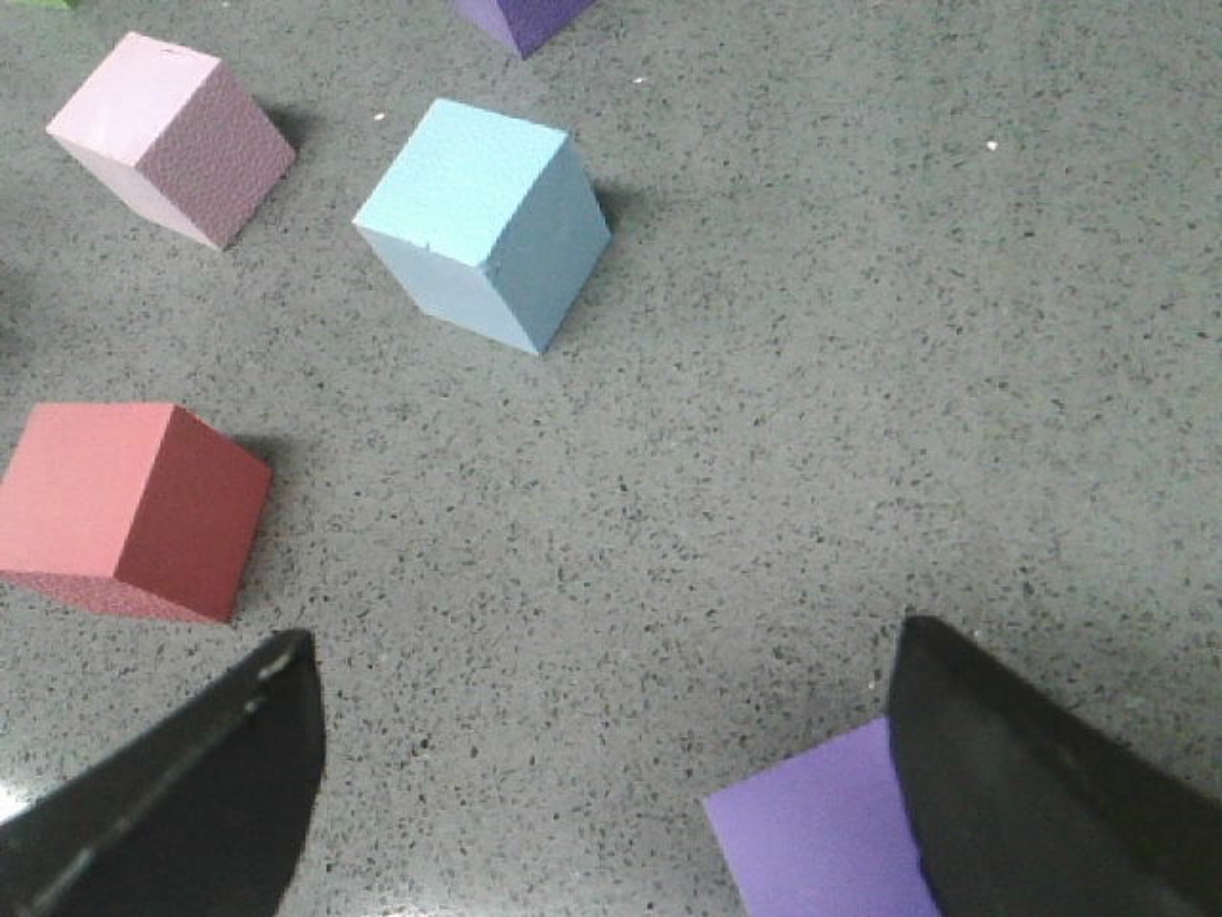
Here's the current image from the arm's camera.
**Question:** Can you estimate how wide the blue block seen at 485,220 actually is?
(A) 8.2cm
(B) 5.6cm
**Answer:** (A) 8.2cm

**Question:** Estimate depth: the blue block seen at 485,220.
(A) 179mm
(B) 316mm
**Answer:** (B) 316mm

